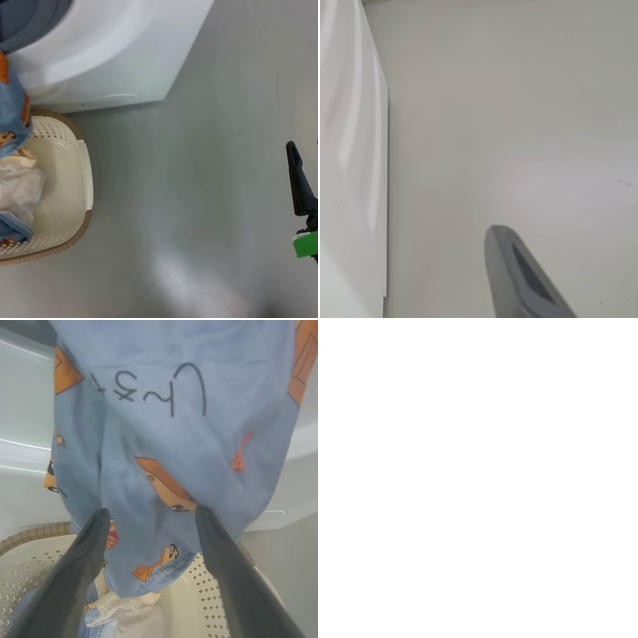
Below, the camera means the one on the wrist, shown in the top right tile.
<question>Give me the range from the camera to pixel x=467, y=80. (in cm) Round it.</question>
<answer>71</answer>
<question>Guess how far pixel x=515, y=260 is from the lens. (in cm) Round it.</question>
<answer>9</answer>
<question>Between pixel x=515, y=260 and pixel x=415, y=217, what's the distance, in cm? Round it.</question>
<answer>45</answer>
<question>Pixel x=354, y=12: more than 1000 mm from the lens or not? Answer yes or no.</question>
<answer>No</answer>
